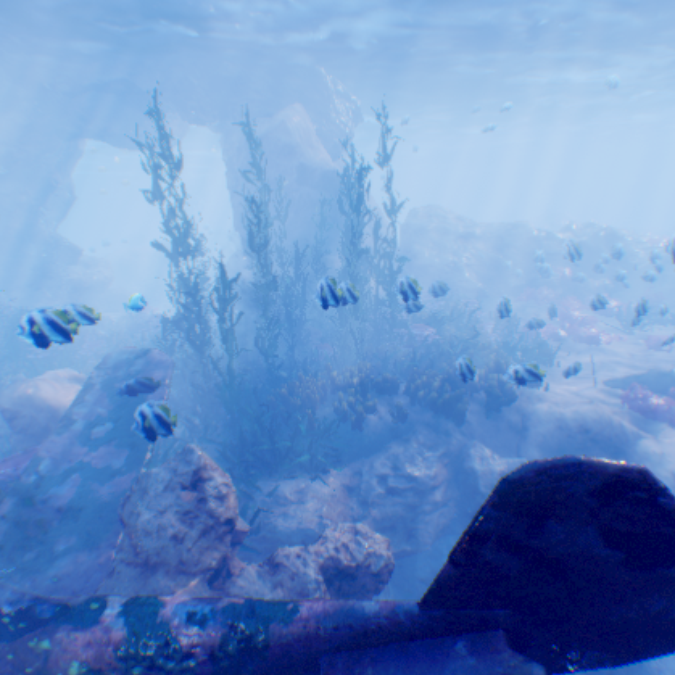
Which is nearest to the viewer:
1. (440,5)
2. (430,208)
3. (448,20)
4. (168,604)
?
(168,604)

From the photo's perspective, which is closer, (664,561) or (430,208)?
(664,561)

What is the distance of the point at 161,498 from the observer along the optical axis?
6494 mm

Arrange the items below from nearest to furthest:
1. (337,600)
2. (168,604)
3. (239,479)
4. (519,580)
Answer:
(519,580)
(337,600)
(168,604)
(239,479)

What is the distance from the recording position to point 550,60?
26.7m

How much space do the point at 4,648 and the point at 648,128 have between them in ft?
221

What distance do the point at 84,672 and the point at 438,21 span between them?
75.7 ft

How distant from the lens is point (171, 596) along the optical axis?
186 inches

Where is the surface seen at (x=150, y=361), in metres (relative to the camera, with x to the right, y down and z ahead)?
(-3.94, 0.48, 10.86)

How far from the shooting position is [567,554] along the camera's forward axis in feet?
12.4

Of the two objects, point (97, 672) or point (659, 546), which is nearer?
point (659, 546)

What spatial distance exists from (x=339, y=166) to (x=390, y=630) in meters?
26.8

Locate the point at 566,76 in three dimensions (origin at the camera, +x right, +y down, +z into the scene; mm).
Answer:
(13764, -15787, 30416)

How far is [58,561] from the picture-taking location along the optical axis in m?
7.35

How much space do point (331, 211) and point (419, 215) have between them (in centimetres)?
709

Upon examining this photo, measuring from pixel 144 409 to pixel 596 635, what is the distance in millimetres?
5008

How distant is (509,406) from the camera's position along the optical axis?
13013mm

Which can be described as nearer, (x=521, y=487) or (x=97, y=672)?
(x=521, y=487)

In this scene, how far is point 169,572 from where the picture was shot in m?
6.21

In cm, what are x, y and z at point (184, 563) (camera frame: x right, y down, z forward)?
(-183, 268, 629)

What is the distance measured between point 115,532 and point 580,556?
6393 millimetres

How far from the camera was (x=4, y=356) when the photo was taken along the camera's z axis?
17738 mm

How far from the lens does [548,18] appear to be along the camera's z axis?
2056 cm
